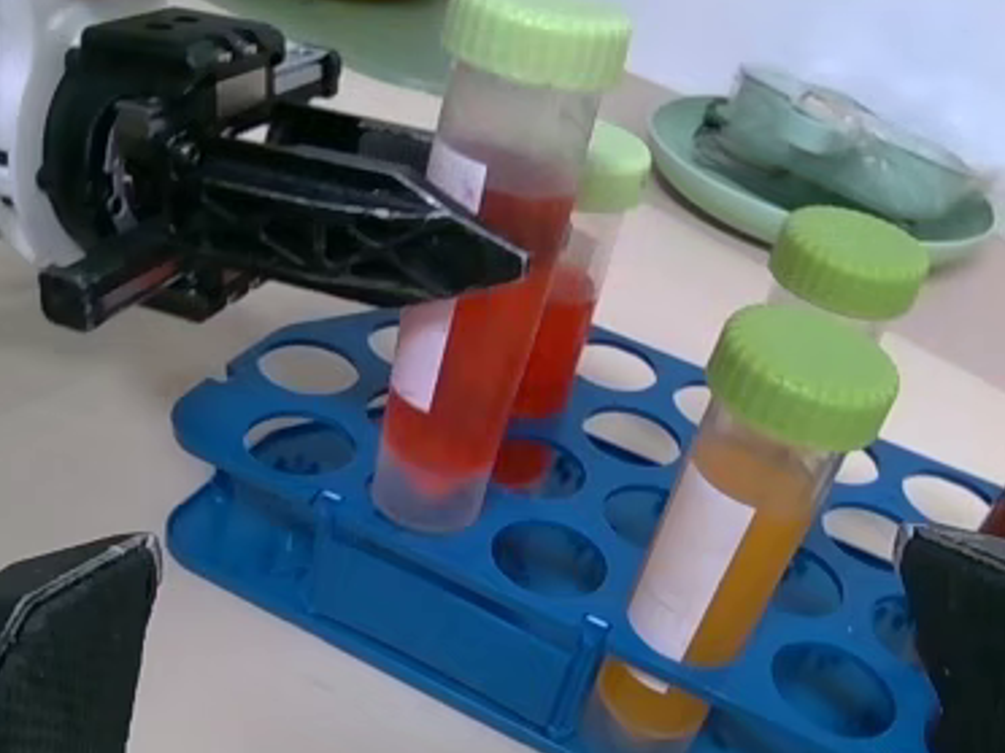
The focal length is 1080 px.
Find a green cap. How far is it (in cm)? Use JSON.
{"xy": [795, 371], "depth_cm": 19.6}
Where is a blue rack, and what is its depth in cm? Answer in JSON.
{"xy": [493, 619], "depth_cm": 25.4}
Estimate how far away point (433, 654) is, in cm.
27.0
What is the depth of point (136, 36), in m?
0.224
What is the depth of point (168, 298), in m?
0.253
